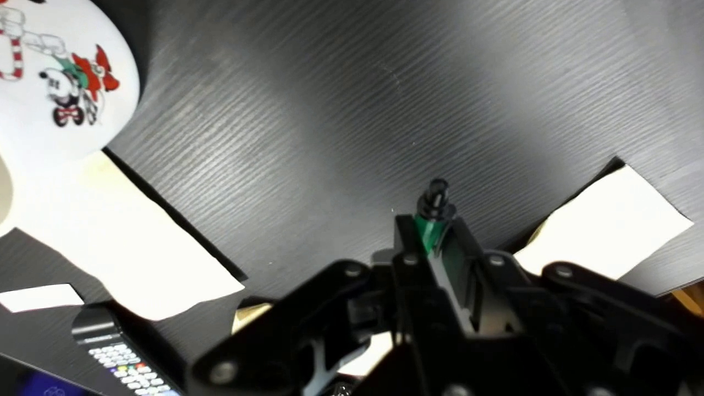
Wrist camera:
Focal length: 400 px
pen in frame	Y
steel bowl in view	N
